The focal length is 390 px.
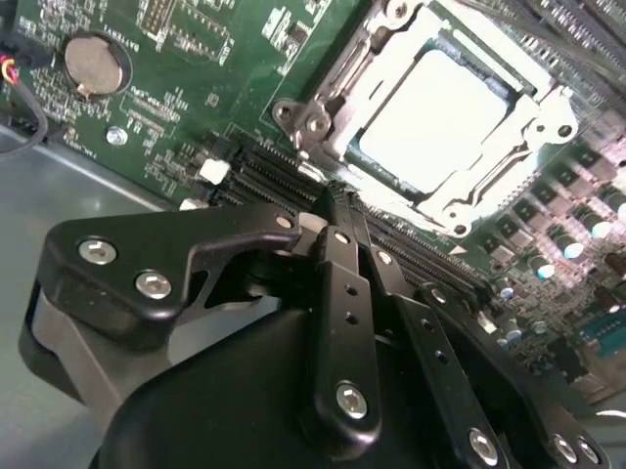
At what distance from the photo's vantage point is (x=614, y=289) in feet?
0.632

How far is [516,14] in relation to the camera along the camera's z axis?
0.128 meters

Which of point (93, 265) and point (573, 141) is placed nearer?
point (93, 265)

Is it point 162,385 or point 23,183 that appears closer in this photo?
point 162,385

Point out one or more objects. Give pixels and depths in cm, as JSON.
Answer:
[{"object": "silvery cpu cover", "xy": [494, 187], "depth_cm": 15.8}, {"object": "coin battery", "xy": [94, 63], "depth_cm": 13.6}]

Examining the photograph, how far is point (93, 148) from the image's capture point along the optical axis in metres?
0.160

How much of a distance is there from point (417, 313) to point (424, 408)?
2.8cm

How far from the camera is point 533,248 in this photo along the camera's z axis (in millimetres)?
182

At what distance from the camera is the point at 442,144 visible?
0.482 ft

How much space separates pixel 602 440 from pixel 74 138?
265 mm

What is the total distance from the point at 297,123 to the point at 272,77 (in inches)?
0.75

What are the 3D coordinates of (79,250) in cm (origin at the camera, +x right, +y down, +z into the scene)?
(-4.1, 0.3, 6.8)

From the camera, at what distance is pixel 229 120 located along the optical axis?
0.501ft

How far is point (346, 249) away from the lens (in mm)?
116

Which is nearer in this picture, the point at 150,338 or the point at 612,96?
the point at 150,338

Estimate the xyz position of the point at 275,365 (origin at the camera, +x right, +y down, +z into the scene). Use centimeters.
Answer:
(-0.7, 2.4, 7.1)

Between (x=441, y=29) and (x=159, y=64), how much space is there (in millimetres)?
100

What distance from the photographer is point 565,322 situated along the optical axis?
0.682 ft
